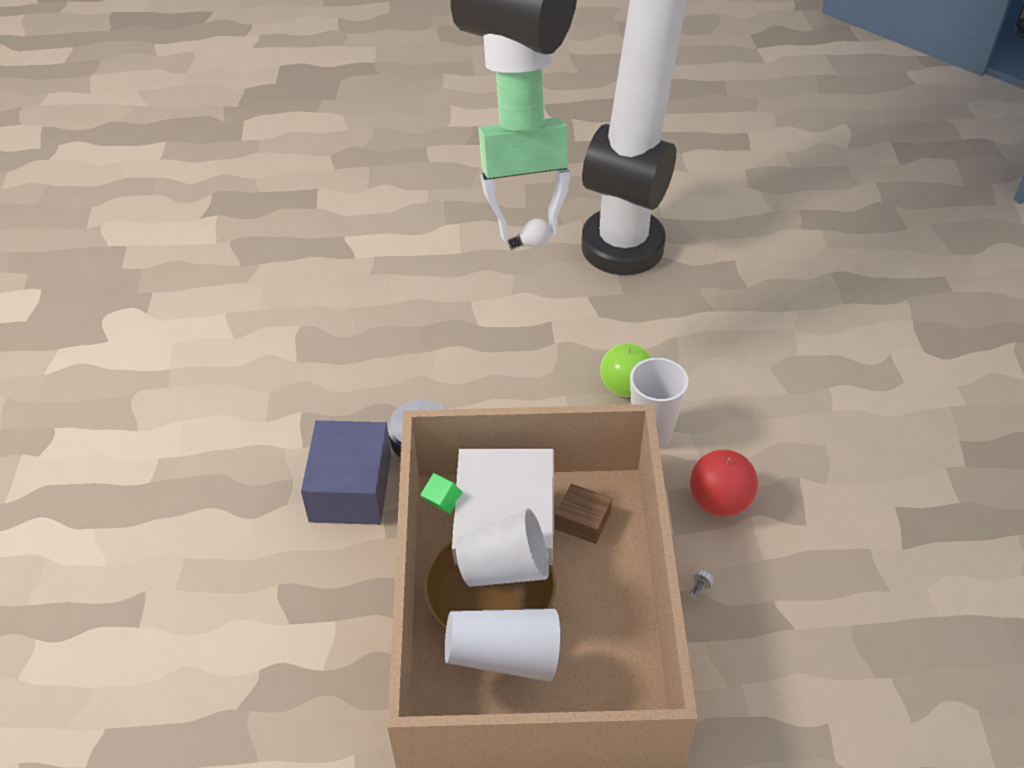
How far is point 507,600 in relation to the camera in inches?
51.70

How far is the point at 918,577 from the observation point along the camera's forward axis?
4.383 feet

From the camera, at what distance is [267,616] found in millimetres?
1311

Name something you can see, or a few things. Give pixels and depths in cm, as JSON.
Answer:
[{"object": "cup", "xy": [505, 641], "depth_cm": 116.3}, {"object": "bulb", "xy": [532, 235], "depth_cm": 132.9}]

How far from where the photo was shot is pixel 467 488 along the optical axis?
4.315 ft

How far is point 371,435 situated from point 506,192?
579 millimetres

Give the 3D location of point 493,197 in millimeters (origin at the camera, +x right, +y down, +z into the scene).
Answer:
(-21, -214, 1297)

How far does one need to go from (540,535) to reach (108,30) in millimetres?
1458

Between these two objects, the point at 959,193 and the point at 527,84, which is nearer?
the point at 527,84

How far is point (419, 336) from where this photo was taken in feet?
5.27

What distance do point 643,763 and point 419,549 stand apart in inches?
14.52

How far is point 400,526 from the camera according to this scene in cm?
124.7

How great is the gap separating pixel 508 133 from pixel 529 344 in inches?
15.84

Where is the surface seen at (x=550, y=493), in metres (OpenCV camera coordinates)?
(0.044, 0.126, 1.305)

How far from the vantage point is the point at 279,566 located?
1355mm

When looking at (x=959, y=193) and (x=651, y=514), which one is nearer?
(x=651, y=514)

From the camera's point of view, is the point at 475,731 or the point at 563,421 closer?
the point at 475,731

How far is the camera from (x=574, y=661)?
1.26m
